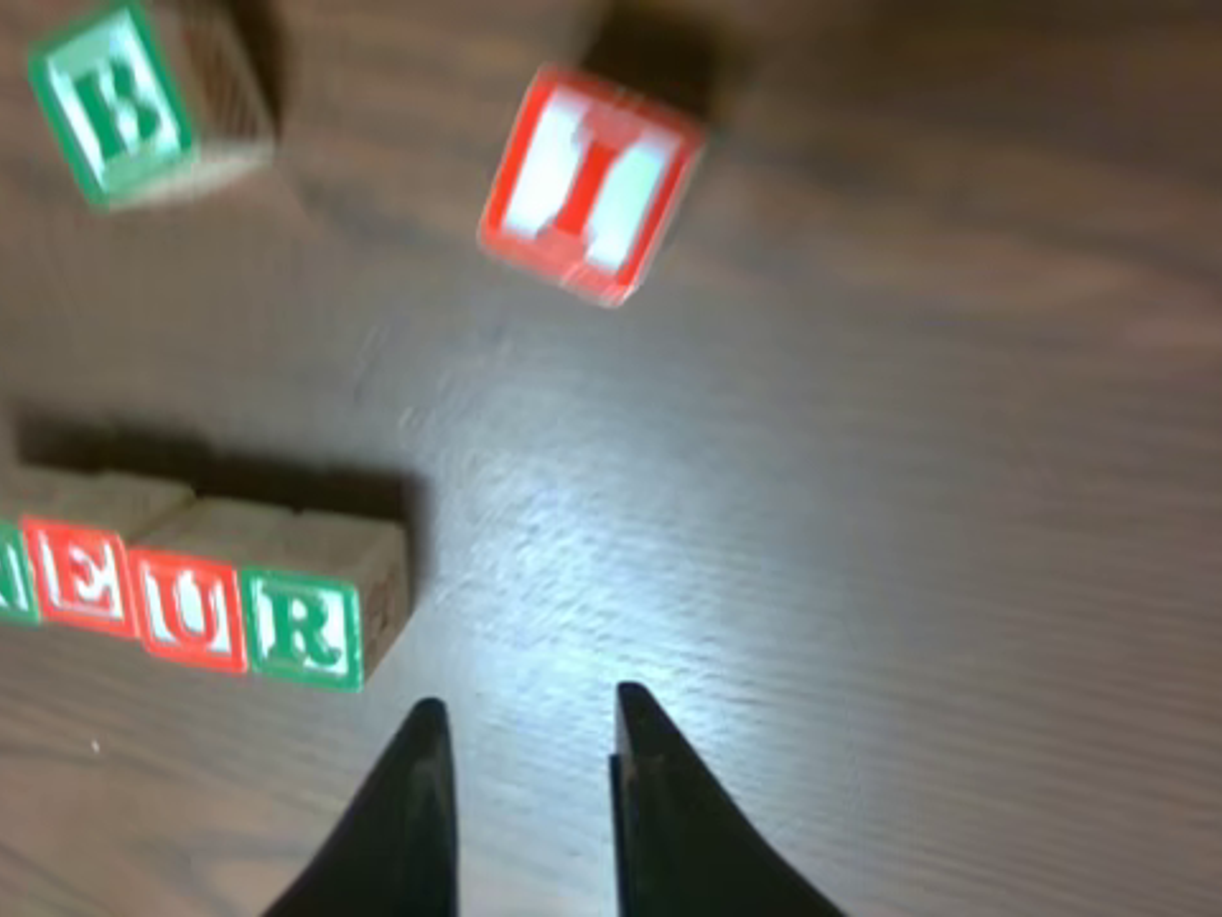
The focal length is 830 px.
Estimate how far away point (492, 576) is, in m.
0.208
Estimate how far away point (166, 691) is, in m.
0.255
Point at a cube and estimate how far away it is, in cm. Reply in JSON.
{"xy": [192, 556], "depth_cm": 19.5}
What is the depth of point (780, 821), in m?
0.211
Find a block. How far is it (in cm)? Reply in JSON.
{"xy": [604, 151], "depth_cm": 13.7}
